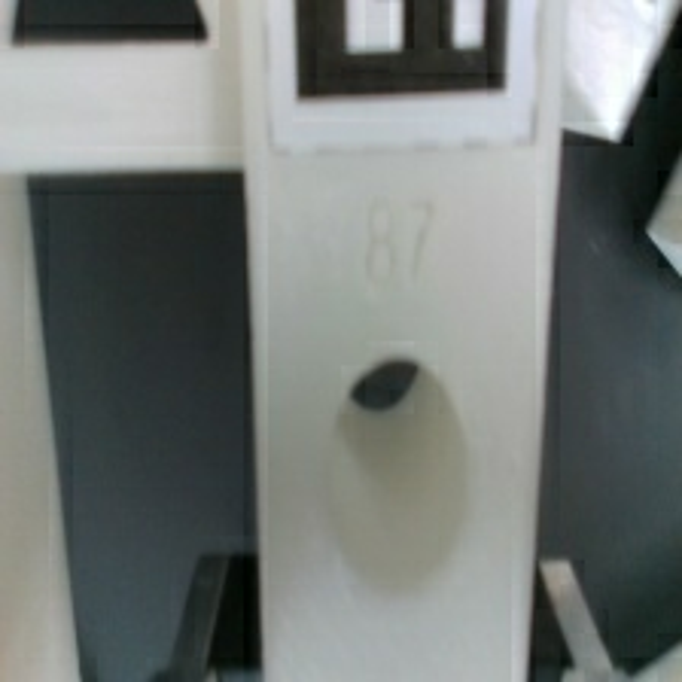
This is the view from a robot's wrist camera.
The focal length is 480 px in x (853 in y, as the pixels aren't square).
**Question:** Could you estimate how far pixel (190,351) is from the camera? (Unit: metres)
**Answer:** 0.160 metres.

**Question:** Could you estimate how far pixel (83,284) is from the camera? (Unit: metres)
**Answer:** 0.155 metres.

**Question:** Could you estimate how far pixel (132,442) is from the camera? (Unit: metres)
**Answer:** 0.164 metres.

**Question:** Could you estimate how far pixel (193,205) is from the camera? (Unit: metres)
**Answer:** 0.153 metres.

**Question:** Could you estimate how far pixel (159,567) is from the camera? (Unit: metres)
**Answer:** 0.171 metres.

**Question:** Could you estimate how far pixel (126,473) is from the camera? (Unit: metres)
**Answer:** 0.165 metres.

